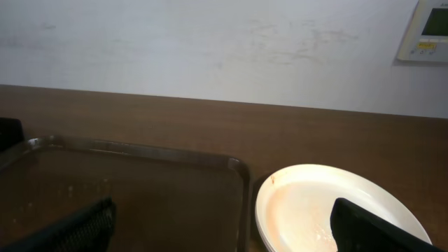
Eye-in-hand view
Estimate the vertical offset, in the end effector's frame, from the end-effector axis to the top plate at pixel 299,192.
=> Down by 15.7 centimeters
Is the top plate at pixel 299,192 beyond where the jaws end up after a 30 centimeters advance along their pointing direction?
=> No
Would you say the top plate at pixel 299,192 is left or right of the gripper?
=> right
